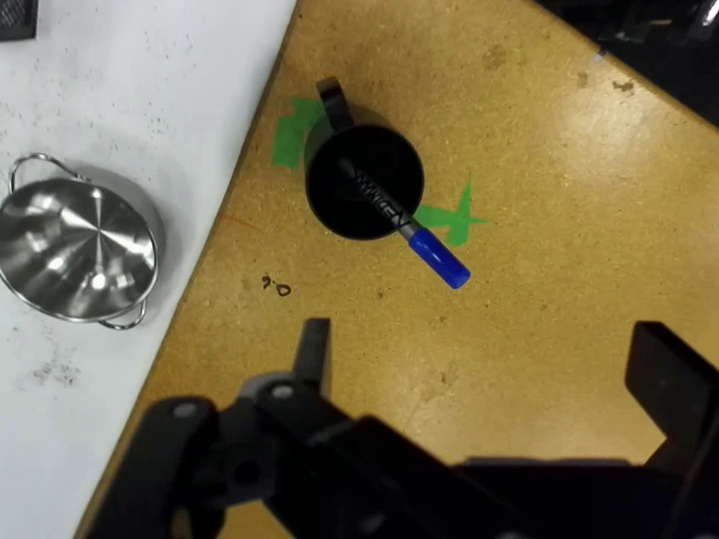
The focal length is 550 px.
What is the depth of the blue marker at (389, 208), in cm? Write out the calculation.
Physical size ≈ 12.2 cm
Edge pixels: (341, 160), (464, 283)
Apparent size = √((464 - 341)² + (283 - 160)²) = 174 px
Distance = focal length × physical size / apparent size = 550 × 12.2 / 174 = 38.6 cm
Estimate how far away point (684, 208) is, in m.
0.533
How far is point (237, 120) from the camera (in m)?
0.445
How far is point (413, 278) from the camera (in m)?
0.529
